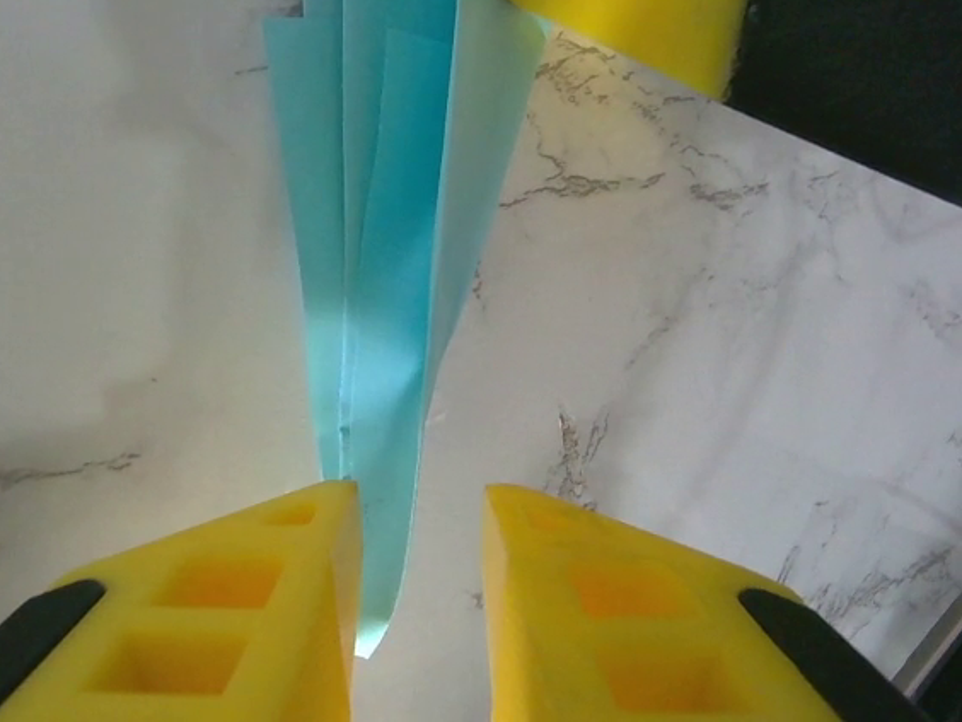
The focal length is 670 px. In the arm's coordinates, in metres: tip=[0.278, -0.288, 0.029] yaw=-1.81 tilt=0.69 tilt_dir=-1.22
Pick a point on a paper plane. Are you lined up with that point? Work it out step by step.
Paper plane: at (384, 244)
Going straight down, the gripper lands at: (368, 479)
Gap right in the image ≈ 0.002 m
Gap up in the image ≈ 0.038 m
Image right, in the arm's axes = (cos(yaw), sin(yaw)) = (cos(-1.81), sin(-1.81)) = (-0.237, -0.972)
Image up, in the arm's axes = (-sin(yaw), cos(yaw)) = (0.972, -0.237)
Move = gap right × image right + gap up × image up = 0.002 × (-0.237, -0.972) + 0.038 × (0.972, -0.237) = (0.036, -0.011) m
Target = tip + move = (0.278, -0.288) + (0.036, -0.011) = (0.314, -0.299) m
Distance to move = √(0.036² + (-0.011)²) = 0.038 m
Lined up (within 0.02 m)? 0.038 ≥ 0.02, so no
